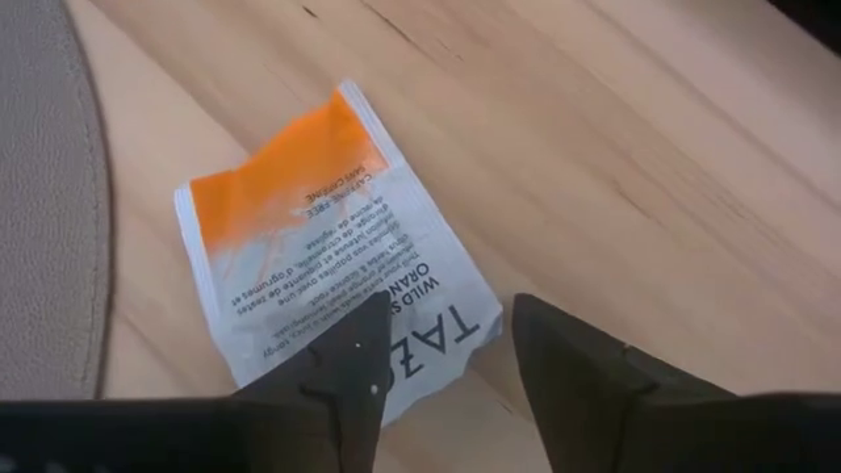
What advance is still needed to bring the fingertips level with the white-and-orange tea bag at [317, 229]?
Around 12 mm forward.

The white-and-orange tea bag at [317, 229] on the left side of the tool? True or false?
True

